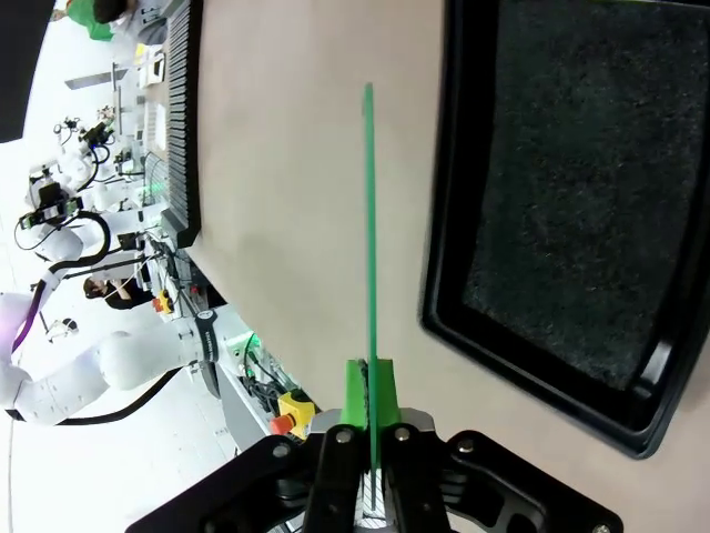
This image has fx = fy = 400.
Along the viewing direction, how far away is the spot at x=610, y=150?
5.0 inches
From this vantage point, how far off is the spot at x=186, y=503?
3.2 inches
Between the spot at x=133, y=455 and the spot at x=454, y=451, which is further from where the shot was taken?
the spot at x=133, y=455
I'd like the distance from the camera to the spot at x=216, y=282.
26.2 inches
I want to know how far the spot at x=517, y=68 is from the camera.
5.9 inches
